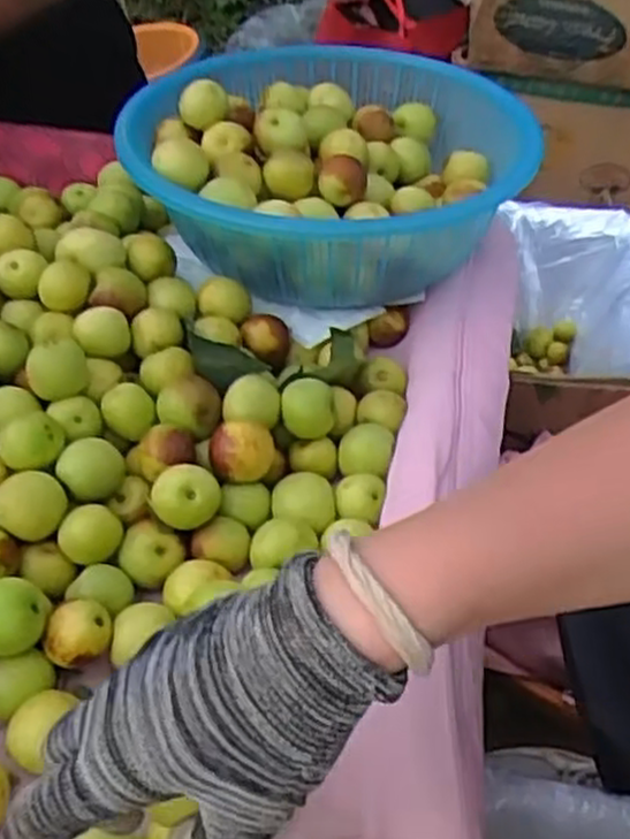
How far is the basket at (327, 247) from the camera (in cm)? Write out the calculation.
Opposite edges: (117, 156), (543, 156)
True size: about 29.8 cm
Apparent size = 543 - 117 = 426 px
Focal length: about 870 px
Distance from the camera = focal length * true size / apparent size = 870 * 29.8 / 426 = 60.9 cm
